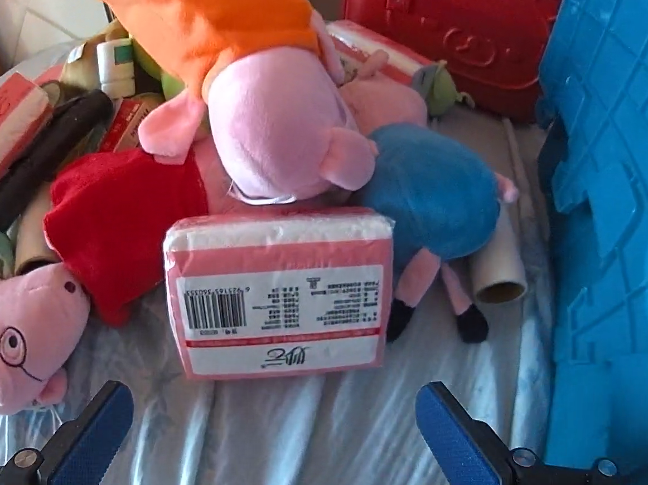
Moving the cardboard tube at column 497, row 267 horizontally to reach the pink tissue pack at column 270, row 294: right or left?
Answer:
left
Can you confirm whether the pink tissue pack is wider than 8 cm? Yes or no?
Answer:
yes
